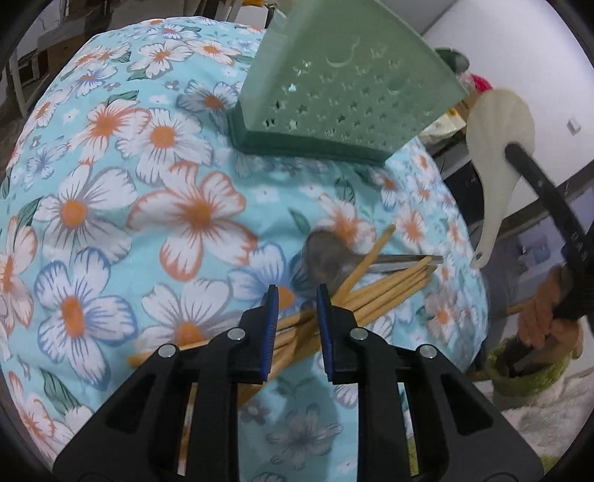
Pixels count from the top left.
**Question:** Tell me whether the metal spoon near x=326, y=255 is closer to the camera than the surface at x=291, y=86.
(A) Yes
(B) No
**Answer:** (B) No

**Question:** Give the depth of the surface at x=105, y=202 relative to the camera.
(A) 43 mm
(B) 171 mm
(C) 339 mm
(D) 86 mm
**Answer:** (D) 86 mm

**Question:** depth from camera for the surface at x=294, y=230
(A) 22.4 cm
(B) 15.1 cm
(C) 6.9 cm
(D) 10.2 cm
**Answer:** (B) 15.1 cm

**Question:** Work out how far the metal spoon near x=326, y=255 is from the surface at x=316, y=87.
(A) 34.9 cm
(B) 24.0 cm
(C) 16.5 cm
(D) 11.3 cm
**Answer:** (D) 11.3 cm

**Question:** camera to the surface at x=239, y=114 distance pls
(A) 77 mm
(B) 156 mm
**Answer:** (B) 156 mm

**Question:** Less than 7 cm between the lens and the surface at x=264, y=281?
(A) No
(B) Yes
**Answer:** (A) No

